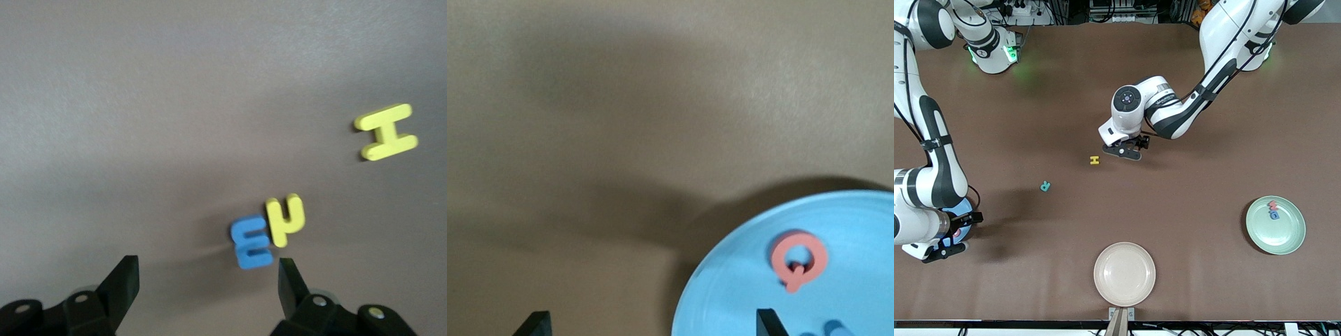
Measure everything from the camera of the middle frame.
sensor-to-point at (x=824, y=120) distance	19.2 cm
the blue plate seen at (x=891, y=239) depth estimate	19.8 cm
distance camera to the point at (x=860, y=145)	19.4 cm
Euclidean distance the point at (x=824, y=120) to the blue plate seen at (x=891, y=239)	8.1 cm
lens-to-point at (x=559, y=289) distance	22.7 cm
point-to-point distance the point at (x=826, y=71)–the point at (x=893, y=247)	11.1 cm
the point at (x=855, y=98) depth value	18.8 cm
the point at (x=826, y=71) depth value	18.6 cm
